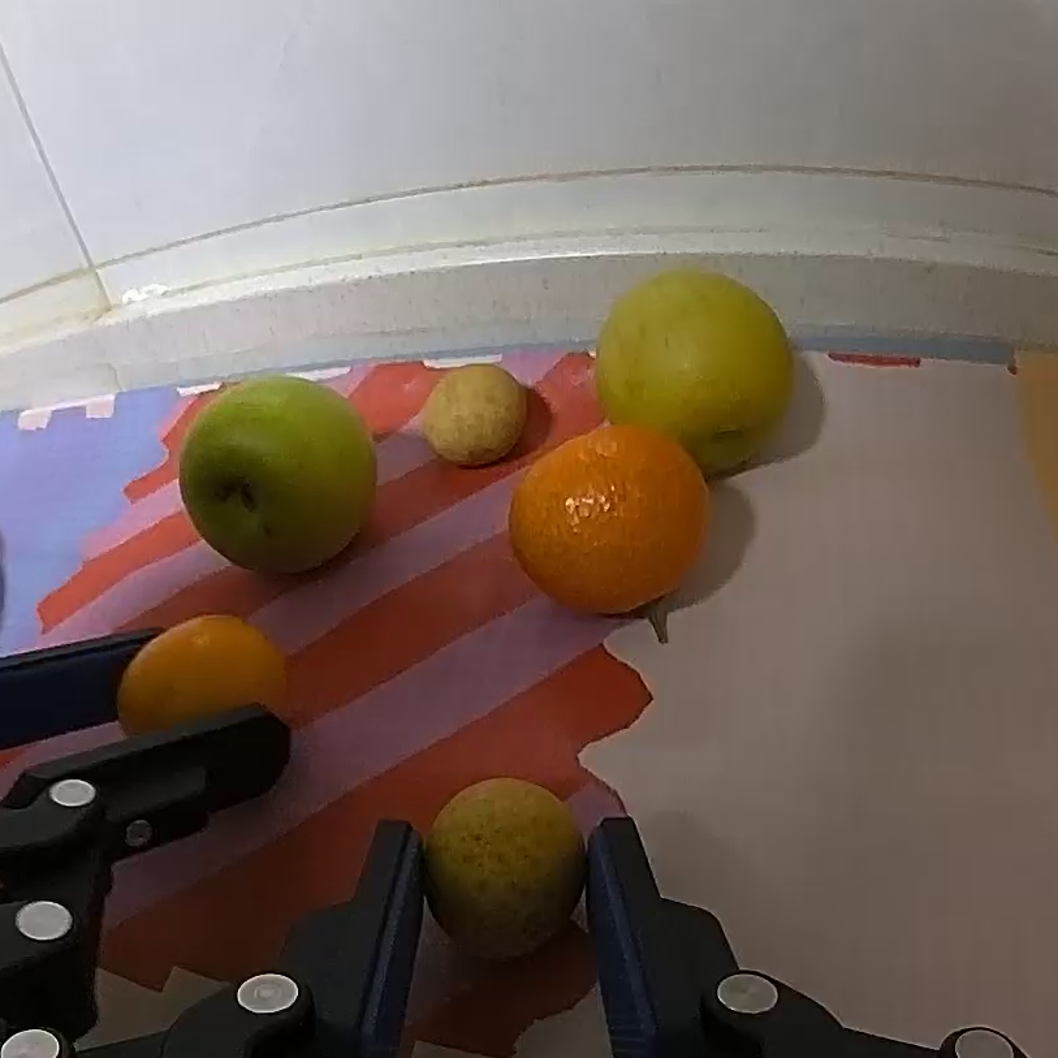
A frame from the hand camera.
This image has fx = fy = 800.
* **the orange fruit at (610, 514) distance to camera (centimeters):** 14.8
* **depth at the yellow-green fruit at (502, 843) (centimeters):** 11.5
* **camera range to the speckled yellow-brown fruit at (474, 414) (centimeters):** 20.1
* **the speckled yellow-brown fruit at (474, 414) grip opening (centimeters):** 2.6
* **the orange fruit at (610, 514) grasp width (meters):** 0.040
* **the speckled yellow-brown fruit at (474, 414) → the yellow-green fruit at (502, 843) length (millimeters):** 123
